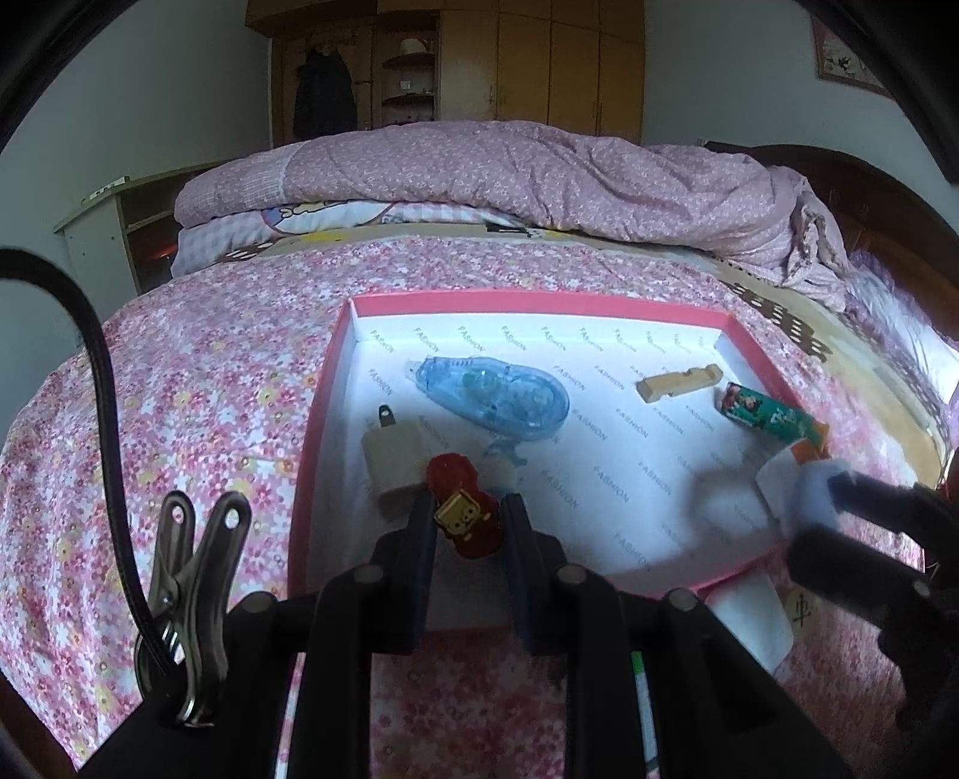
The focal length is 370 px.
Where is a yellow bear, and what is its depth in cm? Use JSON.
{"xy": [465, 507], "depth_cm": 11.4}
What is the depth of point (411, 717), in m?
0.10
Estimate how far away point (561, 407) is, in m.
0.18
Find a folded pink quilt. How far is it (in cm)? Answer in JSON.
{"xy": [480, 174], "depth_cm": 56.9}
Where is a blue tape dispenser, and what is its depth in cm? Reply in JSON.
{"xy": [494, 396], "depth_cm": 17.8}
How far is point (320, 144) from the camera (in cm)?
56.5
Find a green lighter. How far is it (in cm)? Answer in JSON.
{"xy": [772, 417], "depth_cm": 16.7}
